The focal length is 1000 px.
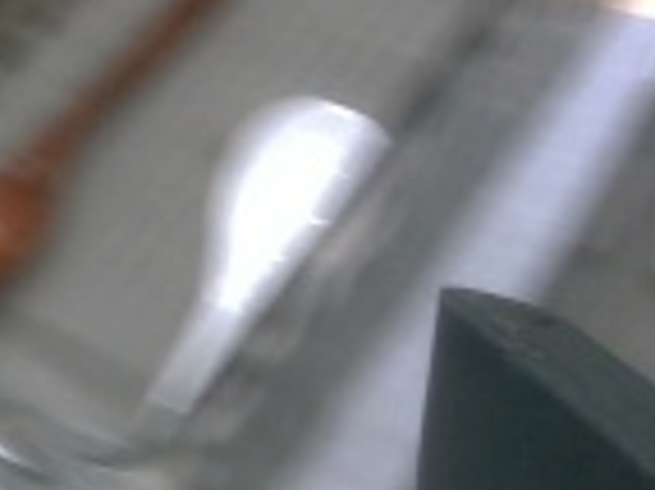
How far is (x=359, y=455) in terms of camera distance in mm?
258

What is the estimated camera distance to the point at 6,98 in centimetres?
34.1

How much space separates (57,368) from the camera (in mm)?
274

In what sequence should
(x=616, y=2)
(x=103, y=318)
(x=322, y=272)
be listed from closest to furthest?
(x=322, y=272), (x=103, y=318), (x=616, y=2)

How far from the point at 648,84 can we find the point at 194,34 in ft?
0.481

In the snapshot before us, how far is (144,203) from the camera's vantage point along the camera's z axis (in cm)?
31.2

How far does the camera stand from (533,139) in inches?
12.54

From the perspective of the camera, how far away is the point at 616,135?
323 millimetres

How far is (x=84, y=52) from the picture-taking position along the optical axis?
1.169 feet

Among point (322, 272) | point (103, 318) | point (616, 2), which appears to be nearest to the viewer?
point (322, 272)

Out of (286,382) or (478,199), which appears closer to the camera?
(286,382)

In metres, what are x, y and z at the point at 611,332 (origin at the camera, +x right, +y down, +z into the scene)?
(0.068, 0.022, 0.275)

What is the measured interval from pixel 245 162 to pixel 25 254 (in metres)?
0.072

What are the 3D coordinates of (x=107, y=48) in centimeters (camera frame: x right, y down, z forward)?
(-8.0, -7.2, 35.9)

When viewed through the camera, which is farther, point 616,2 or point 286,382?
point 616,2

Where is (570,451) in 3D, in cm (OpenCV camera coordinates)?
(1.8, 1.6, 8.1)

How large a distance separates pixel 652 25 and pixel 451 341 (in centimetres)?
28.0

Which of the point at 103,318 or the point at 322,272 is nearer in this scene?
the point at 322,272

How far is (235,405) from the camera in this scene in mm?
201

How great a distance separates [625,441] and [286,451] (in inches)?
6.75

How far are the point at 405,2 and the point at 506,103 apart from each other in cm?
9.7

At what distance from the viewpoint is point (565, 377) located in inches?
3.36

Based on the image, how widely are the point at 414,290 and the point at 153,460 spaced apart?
0.117 m
